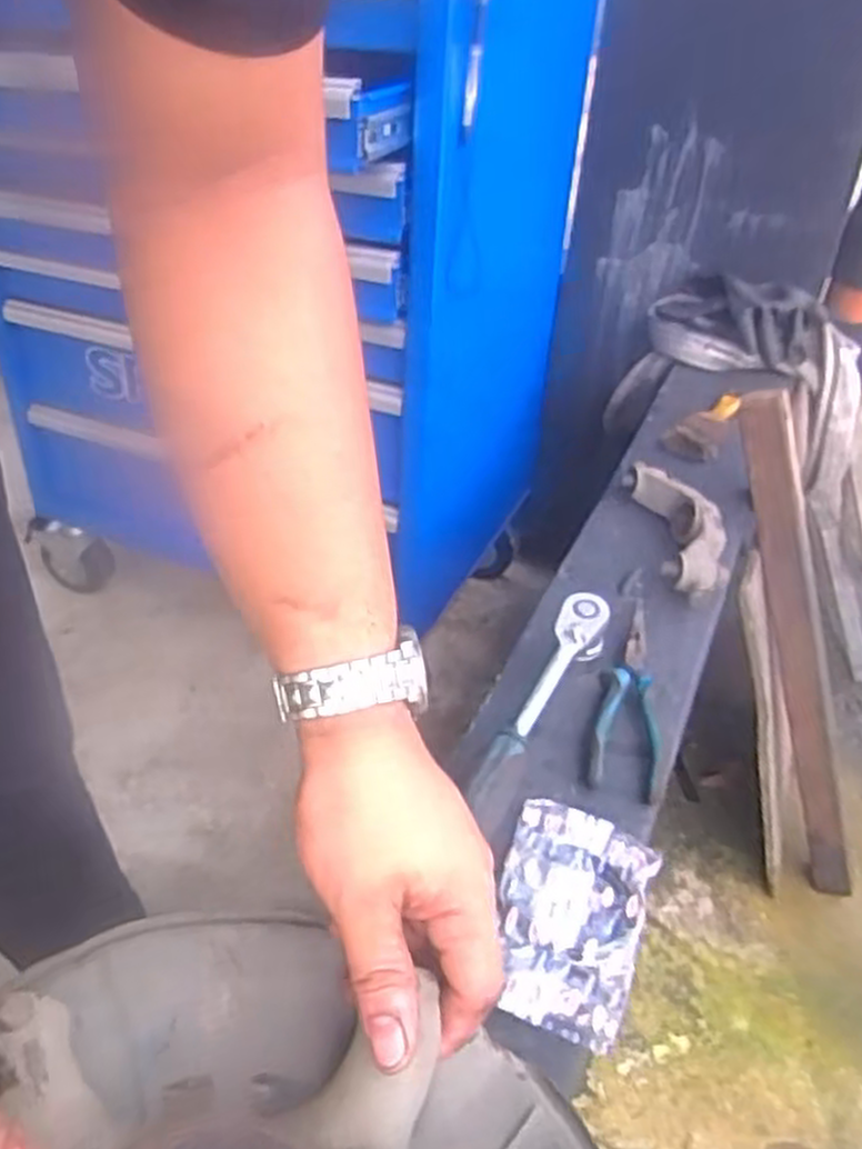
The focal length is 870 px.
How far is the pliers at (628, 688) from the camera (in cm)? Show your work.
Edge pixels: (637, 596), (652, 804)
True span across the view ≈ 15.3 cm
Apparent span = √((652 - 637)² + (804 - 596)²) = 209 px
Distance from the camera = focal length × true span / apparent span = 870 × 15.3 / 209 = 63.7 cm
